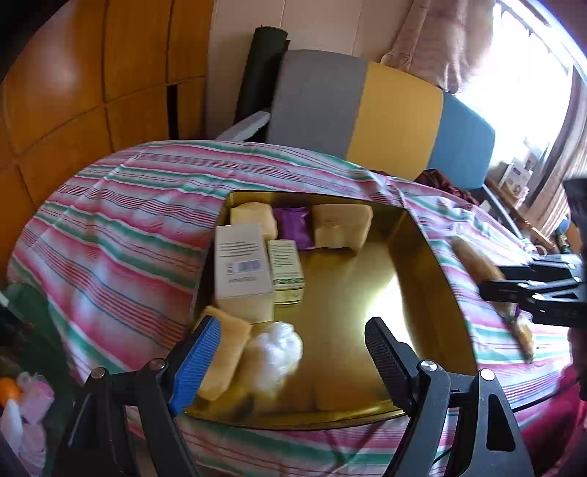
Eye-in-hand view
camera to pixel <376, 214> distance pls Answer: 326 millimetres
Could you work out the distance between pixel <376, 386> and pixel <376, 214>? Answer: 244 millimetres
Which object lies further away from the lens, pixel <440, 168> or pixel <122, 170>? Answer: pixel <440, 168>
Depth estimate for pixel <376, 386>, please. Answer: 189 millimetres
Pixel <202, 161> is how far from pixel <440, 168>? Answer: 993 millimetres
Does pixel <202, 161> or pixel <459, 116> sit farther from the camera? Answer: pixel <459, 116>
